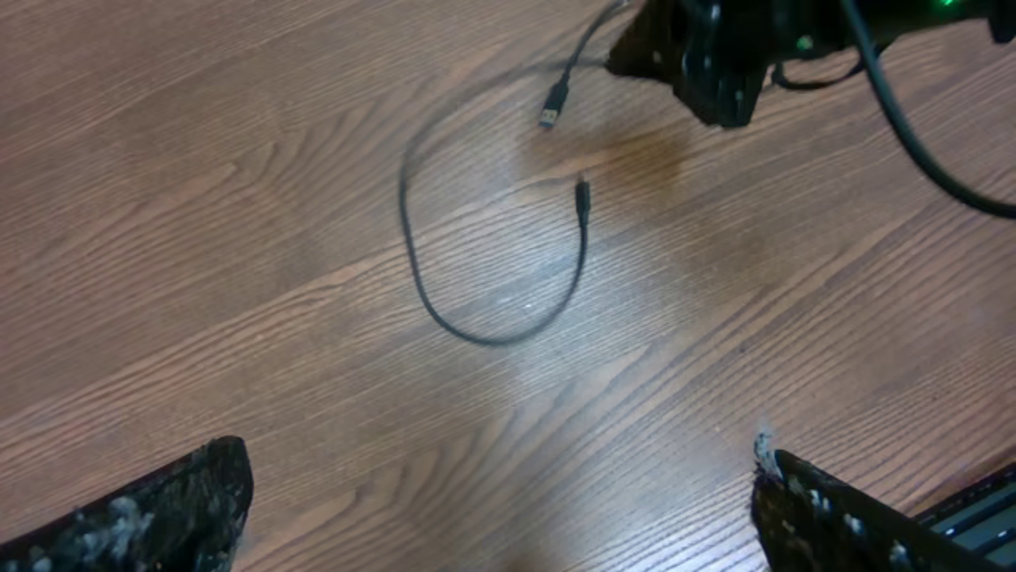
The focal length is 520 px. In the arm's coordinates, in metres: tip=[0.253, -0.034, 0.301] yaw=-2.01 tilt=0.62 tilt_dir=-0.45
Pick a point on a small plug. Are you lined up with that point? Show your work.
Small plug: pixel (559, 92)
Spot straight below the gripper: (503, 396)
Gap right in the picture ≈ 0.046 m
Gap up in the picture ≈ 0.253 m
Picture right, in the arm's axes = (cos(yaw), sin(yaw)) = (cos(-2.01), sin(-2.01)) = (-0.425, -0.905)
Picture up, in the arm's axes = (-sin(yaw), cos(yaw)) = (0.905, -0.425)
Move = gap right × picture right + gap up × picture up = 0.046 × (-0.425, -0.905) + 0.253 × (0.905, -0.425) = (0.209, -0.149) m
New position = tip + move = (0.253, -0.034) + (0.209, -0.149) = (0.462, -0.183) m
Distance to move = √(0.209² + (-0.149)²) = 0.257 m
Lined up (within 0.02 m)? 0.257 ≥ 0.02, so no
